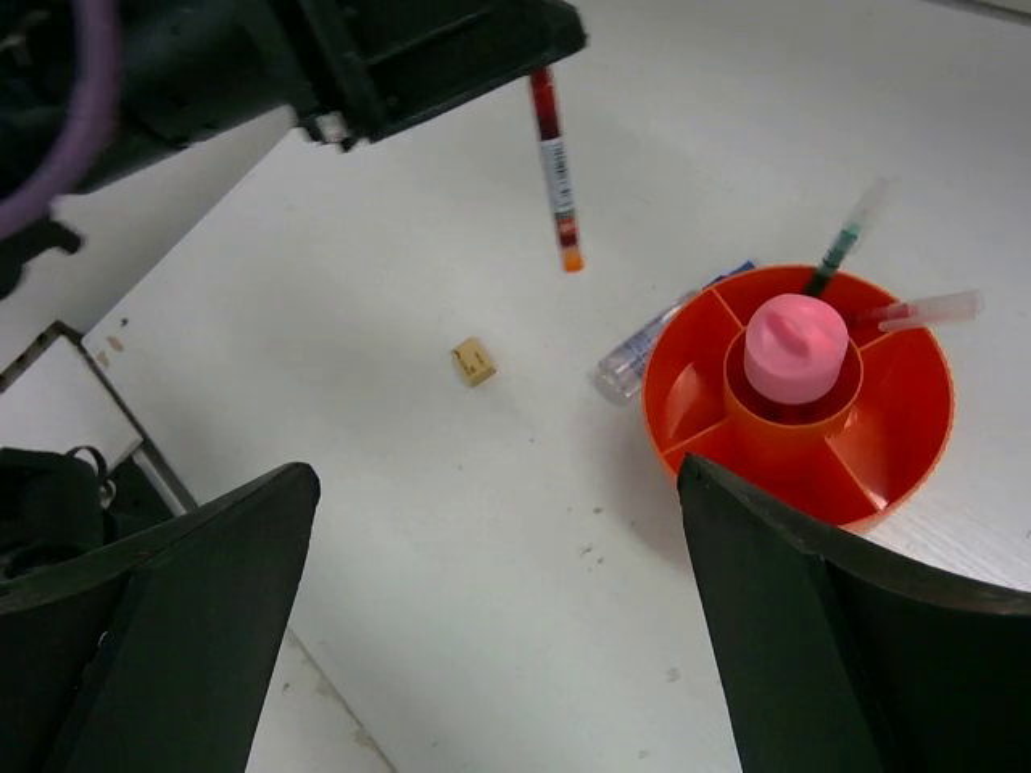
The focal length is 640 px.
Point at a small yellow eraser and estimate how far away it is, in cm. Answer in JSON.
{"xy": [474, 363], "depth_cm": 48.2}
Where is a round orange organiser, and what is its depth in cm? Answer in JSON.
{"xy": [890, 417], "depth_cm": 35.5}
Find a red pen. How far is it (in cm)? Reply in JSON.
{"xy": [542, 87], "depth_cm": 23.3}
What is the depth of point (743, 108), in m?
0.518
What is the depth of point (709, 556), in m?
0.127
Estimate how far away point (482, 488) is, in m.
0.452
